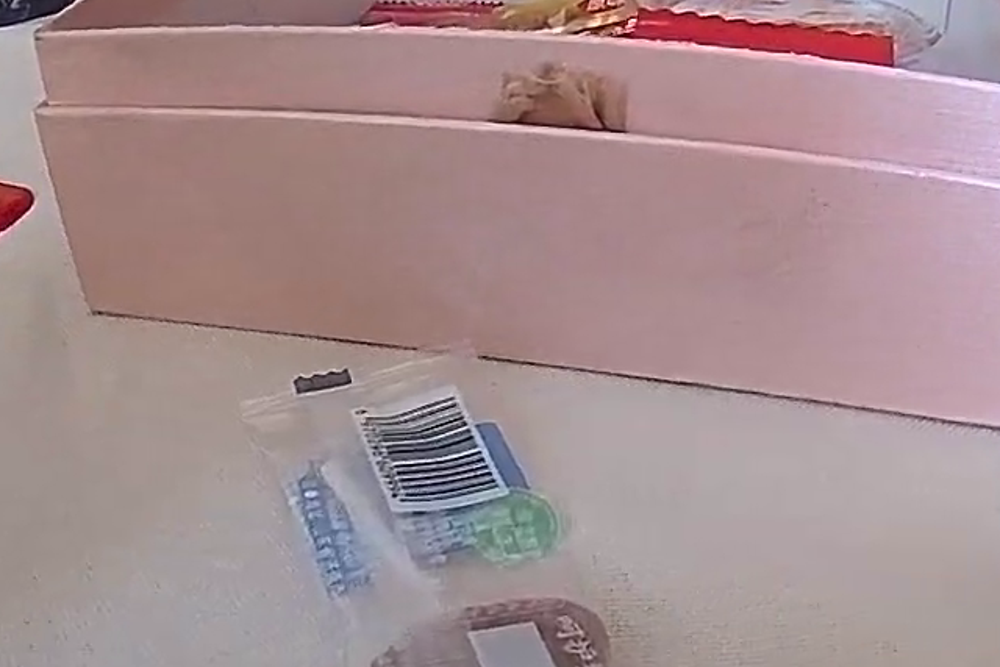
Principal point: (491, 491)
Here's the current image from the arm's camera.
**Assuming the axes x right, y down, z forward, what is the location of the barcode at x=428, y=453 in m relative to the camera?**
(-0.010, -0.001, 0.205)

